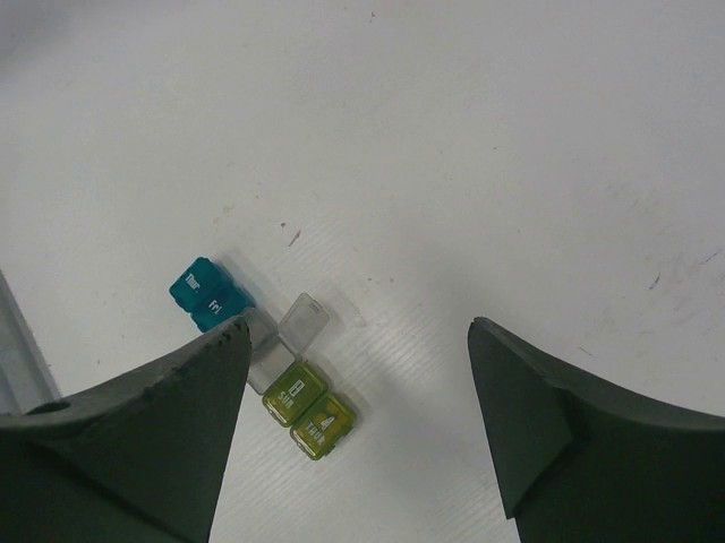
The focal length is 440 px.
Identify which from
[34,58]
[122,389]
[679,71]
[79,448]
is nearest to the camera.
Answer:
[79,448]

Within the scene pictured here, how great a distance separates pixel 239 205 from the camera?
0.37 meters

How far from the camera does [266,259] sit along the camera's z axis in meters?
0.36

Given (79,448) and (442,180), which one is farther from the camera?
(442,180)

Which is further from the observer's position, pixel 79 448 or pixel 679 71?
pixel 679 71

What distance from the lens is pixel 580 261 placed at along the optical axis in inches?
12.37

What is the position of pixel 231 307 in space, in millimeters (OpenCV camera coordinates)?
(-99, 24, 329)

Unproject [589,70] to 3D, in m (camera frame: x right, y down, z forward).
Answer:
(0.178, -0.162, 0.345)

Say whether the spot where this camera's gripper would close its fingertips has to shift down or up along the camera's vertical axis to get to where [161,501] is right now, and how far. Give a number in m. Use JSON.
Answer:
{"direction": "down", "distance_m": 0.026}

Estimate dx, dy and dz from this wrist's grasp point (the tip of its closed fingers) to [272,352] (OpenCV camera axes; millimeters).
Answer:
(-64, 38, 166)

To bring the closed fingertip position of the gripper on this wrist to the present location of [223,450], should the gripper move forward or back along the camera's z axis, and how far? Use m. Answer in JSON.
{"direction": "back", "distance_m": 0.027}

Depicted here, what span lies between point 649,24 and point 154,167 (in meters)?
0.43

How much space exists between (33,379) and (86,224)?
140 mm

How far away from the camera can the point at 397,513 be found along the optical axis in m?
0.30

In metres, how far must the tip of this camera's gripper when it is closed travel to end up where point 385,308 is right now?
0.18

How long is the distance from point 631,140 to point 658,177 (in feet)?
0.11

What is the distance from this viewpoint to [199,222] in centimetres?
37.5

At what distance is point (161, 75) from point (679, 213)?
1.496ft

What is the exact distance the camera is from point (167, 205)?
1.261ft

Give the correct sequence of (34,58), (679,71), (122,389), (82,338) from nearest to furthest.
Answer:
(122,389), (679,71), (82,338), (34,58)

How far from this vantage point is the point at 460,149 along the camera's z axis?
1.146 ft

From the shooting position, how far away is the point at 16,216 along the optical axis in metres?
0.41

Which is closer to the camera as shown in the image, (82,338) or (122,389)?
(122,389)

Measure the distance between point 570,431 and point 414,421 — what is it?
0.24m

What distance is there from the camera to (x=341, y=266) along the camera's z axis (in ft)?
1.13

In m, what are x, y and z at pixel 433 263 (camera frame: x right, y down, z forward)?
(0.052, -0.009, 0.333)

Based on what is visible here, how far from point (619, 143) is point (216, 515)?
40.6 cm
